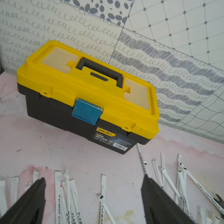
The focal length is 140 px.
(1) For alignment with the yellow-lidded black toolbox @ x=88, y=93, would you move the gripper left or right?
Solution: Left.
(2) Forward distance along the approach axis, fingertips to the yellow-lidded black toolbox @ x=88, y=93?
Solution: Approximately 23.7 centimetres.
